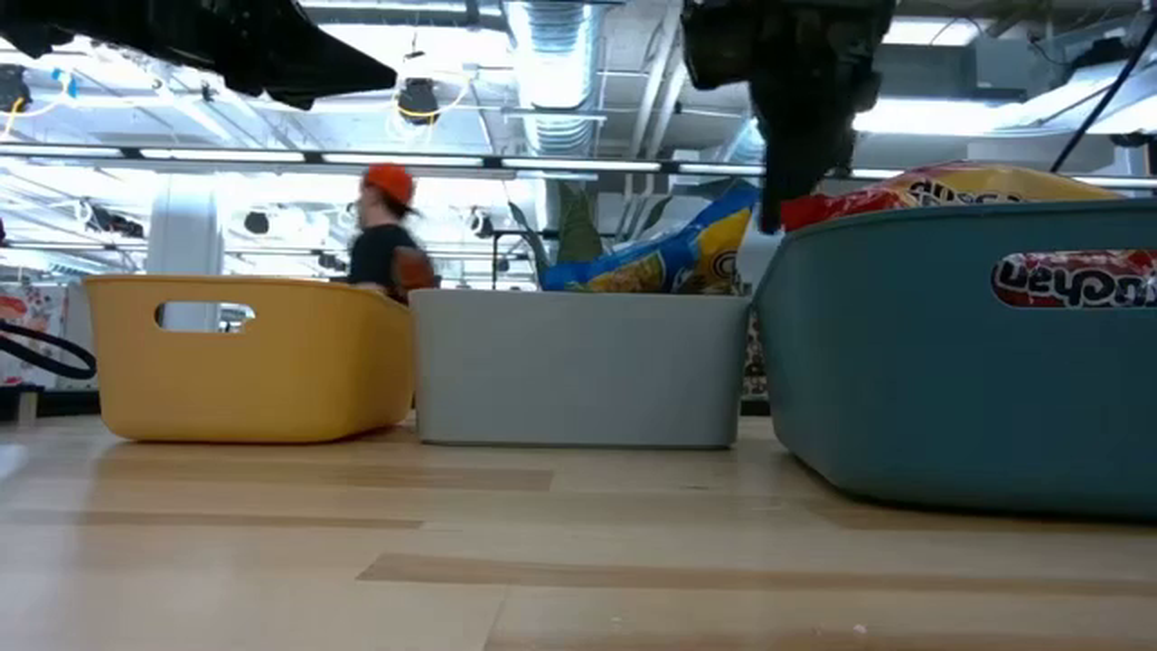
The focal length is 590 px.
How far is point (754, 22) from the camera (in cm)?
27.6
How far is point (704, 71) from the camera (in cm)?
37.0
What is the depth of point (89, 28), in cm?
34.1
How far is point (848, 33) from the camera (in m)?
0.31
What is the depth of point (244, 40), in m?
0.33
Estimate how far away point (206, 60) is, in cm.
29.2
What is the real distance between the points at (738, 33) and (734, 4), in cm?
1.9
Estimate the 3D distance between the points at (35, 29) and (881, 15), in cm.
45.9
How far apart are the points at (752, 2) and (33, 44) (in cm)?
40.9
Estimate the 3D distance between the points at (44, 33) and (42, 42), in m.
0.005
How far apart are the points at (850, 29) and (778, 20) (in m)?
0.04
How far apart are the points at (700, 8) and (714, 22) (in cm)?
1.4
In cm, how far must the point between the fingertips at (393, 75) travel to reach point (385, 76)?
0.7
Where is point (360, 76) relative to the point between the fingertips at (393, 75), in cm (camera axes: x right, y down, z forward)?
-1.7, 0.6, -1.1
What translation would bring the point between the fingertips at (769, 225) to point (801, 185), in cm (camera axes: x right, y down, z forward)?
1.3, -1.9, -1.5
